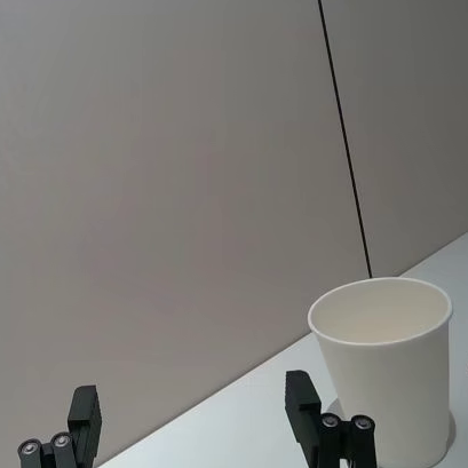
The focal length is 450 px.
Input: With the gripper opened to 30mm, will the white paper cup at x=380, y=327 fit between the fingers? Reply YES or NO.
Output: NO
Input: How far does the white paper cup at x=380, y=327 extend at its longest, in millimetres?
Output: I'd say 128mm.
